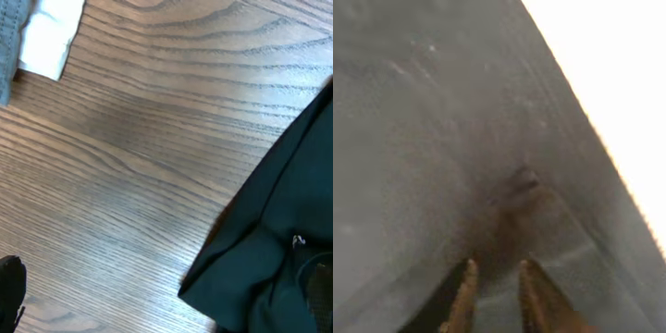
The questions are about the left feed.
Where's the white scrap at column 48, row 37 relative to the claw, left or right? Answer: Left
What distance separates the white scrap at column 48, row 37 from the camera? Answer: 20.0 cm
